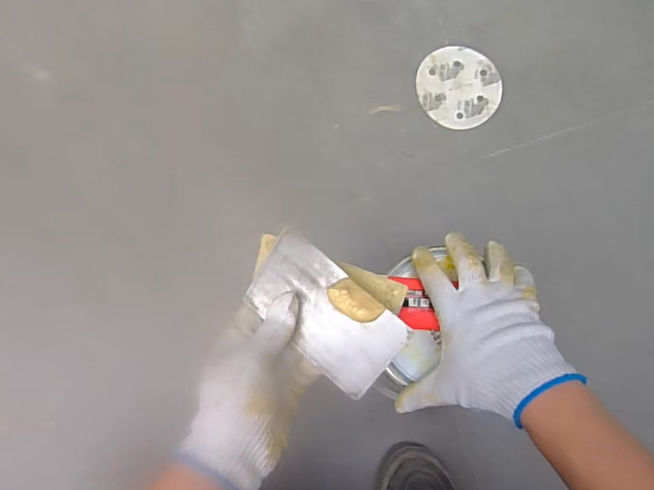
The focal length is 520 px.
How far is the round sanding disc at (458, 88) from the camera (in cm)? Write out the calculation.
Endpoints: (415, 88), (502, 88)
Physical size ~ 12.3 cm
Apparent size = 502 - 415 = 87 px
Distance = focal length * physical size / apparent size = 520 * 12.3 / 87 = 73.5 cm
